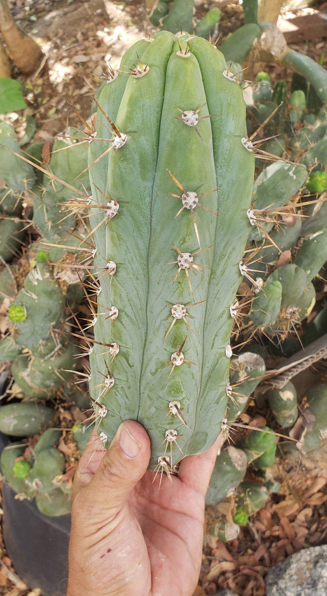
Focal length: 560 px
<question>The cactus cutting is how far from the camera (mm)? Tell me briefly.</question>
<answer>Roughly 356 mm.</answer>
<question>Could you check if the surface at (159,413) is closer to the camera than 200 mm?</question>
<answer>No</answer>
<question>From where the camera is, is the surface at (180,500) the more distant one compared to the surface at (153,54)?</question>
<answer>Yes</answer>
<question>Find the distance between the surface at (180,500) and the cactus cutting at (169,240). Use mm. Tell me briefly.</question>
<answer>roughly 287 mm</answer>
